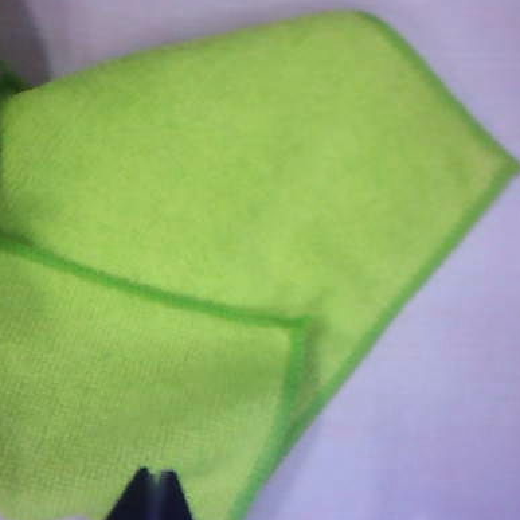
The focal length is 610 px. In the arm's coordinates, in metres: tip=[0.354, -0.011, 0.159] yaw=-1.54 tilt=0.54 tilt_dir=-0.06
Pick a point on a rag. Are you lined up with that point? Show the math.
Rag: at (136, 301)
Going straight down, the gripper lands at: (169, 356)
Gap right in the image ~ -0.012 m
Gap up in the image ~ 0.018 m
Image right, in the arm's axes = (cos(yaw), sin(yaw)) = (cos(-1.54), sin(-1.54)) = (0.031, -1.000)
Image up, in the arm's axes = (-sin(yaw), cos(yaw)) = (1.000, 0.031)
Move = gap right * image right + gap up * image up = -0.012 * (0.031, -1.000) + 0.018 * (1.000, 0.031) = (0.018, 0.013) m
New position = tip + move = (0.354, -0.011) + (0.018, 0.013) = (0.372, 0.002) m
Distance to move = sqrt(0.018**2 + 0.013**2) = 0.022 m
Lined up (within 0.02 m)? 0.022 >= 0.02, so no
